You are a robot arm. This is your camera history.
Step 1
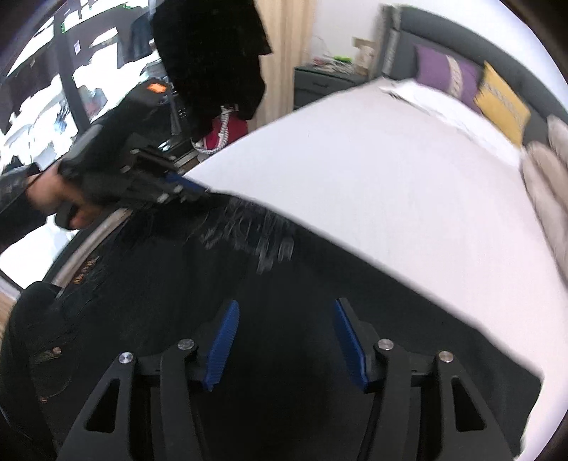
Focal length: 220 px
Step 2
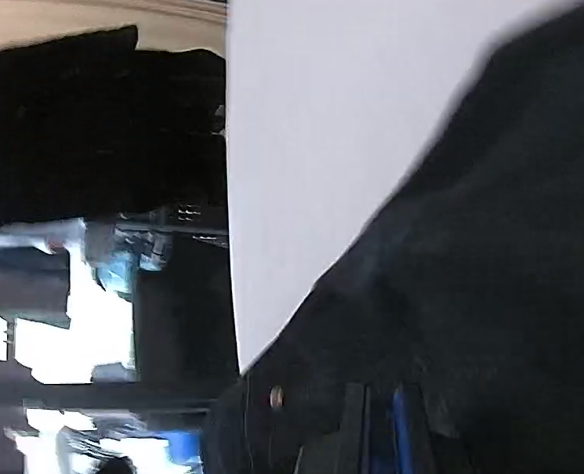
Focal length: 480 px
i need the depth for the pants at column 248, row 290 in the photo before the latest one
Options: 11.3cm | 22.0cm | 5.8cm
22.0cm
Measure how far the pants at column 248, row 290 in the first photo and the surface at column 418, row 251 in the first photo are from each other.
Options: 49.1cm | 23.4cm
23.4cm
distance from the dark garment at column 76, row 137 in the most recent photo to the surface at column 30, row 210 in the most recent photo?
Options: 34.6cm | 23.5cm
23.5cm
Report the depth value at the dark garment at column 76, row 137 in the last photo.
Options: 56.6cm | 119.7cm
119.7cm
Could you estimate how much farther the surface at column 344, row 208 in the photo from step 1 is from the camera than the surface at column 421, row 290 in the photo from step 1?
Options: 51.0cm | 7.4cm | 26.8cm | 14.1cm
7.4cm
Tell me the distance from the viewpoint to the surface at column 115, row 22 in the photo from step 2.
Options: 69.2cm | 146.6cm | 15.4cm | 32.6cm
146.6cm
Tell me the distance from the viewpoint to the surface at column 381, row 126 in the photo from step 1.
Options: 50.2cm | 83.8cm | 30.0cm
50.2cm
